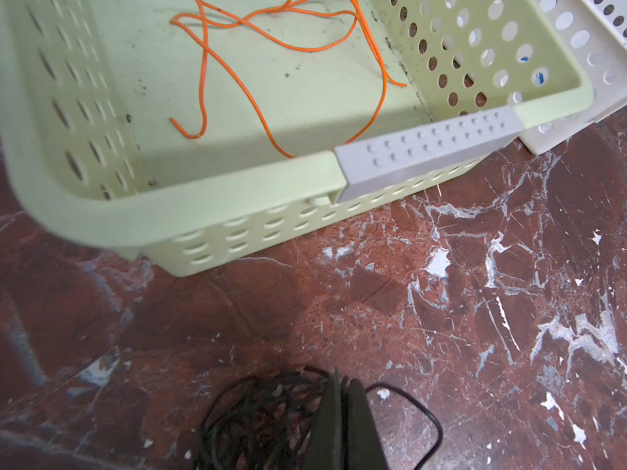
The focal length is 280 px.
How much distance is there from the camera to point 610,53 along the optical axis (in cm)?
15.3

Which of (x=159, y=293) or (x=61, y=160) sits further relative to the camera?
(x=159, y=293)

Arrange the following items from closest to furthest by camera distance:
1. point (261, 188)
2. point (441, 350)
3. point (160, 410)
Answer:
point (261, 188), point (160, 410), point (441, 350)

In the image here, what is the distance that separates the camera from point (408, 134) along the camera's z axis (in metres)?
0.086

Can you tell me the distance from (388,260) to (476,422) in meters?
0.093

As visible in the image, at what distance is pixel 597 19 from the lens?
5.90 inches

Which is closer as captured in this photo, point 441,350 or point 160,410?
point 160,410

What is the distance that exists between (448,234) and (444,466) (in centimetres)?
11.9

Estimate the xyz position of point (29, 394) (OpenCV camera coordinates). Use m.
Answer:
(-0.104, 0.056, 0.119)

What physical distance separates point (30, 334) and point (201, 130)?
0.110 metres

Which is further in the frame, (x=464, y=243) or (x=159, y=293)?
(x=464, y=243)

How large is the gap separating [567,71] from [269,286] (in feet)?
0.583

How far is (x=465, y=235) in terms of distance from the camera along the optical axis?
18.2cm

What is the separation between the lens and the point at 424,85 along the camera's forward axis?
205mm

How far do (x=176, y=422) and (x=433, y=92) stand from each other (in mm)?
233

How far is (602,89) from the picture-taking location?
0.540 ft

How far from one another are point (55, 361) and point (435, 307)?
0.577 feet

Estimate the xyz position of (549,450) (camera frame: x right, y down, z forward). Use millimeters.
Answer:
(133, 114, 146)

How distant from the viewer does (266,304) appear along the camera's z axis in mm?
144

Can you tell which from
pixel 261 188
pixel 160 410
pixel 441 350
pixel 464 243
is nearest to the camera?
pixel 261 188

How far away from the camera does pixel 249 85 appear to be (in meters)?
0.180

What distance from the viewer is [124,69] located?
16.8 cm

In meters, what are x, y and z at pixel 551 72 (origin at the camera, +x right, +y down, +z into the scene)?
(0.122, -0.078, 0.132)
